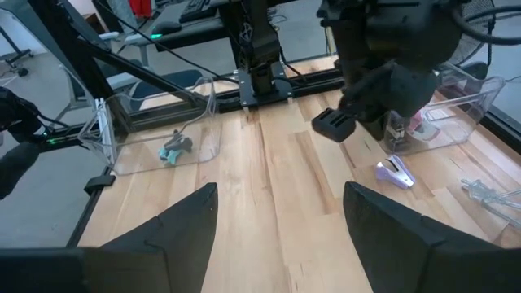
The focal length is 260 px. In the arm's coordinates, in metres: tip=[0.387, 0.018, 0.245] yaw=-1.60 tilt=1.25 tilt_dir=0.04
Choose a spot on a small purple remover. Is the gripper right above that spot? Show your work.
Small purple remover: at (399, 175)
Where the gripper would land: below the picture
Error right in the picture ≈ 0.164 m
Error up in the picture ≈ 0.214 m
Picture right, in the arm's axes = (cos(yaw), sin(yaw)) = (cos(-1.60), sin(-1.60)) = (-0.029, -1.000)
Picture up, in the arm's axes = (-sin(yaw), cos(yaw)) = (1.000, -0.029)
Move = error right · picture right + error up · picture up = 0.164 · (-0.029, -1.000) + 0.214 · (1.000, -0.029) = (0.209, -0.170) m
Target = tip + move = (0.387, 0.018) + (0.209, -0.170) = (0.596, -0.152) m
Length of the move = √(0.209² + (-0.170)²) = 0.269 m
Lined up (within 0.02 m)? 0.269 ≥ 0.02, so no
